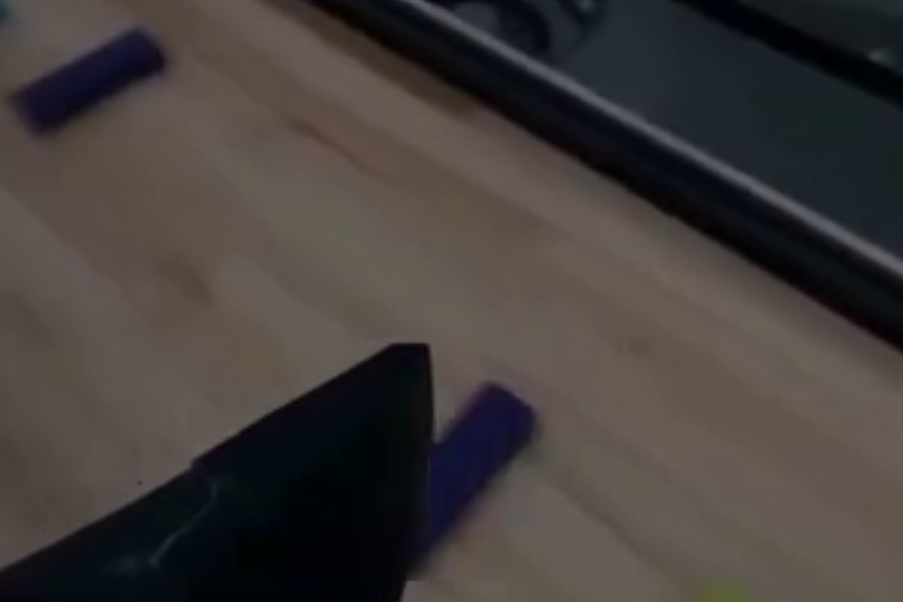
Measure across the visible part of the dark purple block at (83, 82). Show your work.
Physical size ~ 7.3 cm
Opposite edges: (22, 116), (154, 44)
Size in pixels = sqrt((154 - 22)**2 + (116 - 44)**2) = 150 px
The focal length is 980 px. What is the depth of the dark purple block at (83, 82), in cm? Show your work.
Depth = focal length * physical size / size in pixels = 980 * 7.3 / 150 = 47.7 cm
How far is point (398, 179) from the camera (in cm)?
46.2
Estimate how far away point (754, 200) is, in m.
0.433
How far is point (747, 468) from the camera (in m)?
0.367
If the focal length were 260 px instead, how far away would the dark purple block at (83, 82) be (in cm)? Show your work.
Depth = focal length * physical size / size in pixels = 260 * 7.3 / 150 = 12.7 cm
